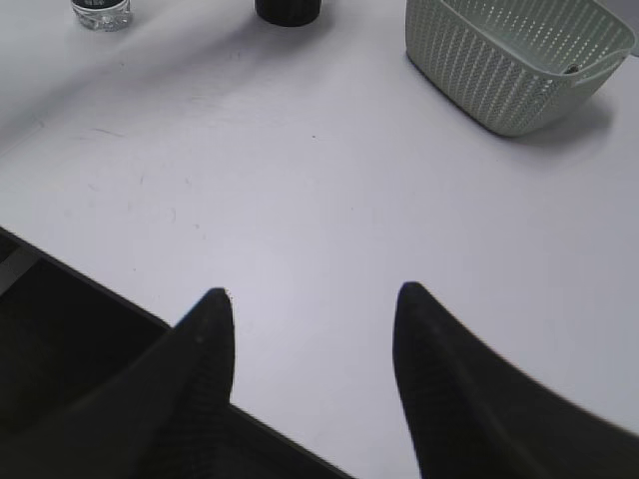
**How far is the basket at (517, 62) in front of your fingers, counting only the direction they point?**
13.2 inches.

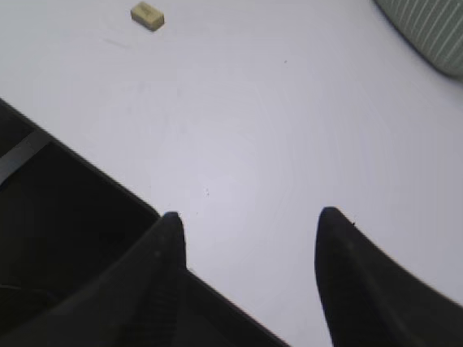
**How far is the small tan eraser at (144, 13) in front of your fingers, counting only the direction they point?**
14.9 inches.

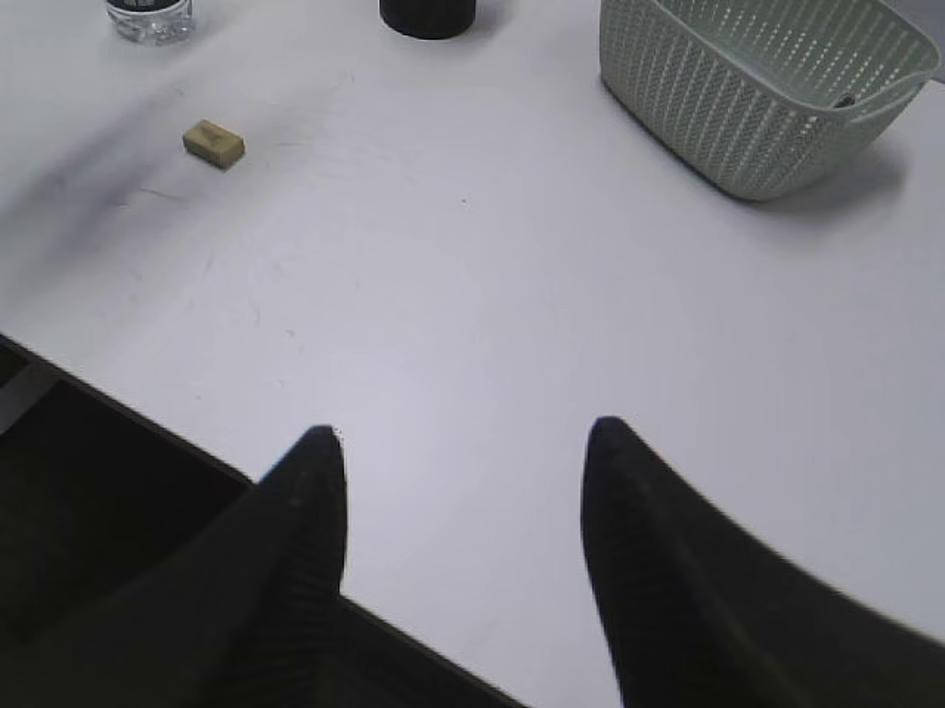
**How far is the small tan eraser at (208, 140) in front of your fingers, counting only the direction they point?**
14.8 inches.

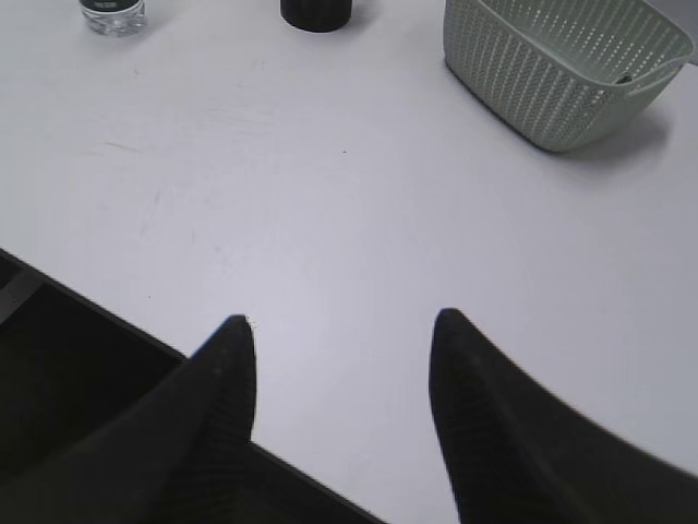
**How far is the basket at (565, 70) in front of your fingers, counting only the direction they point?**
13.2 inches.

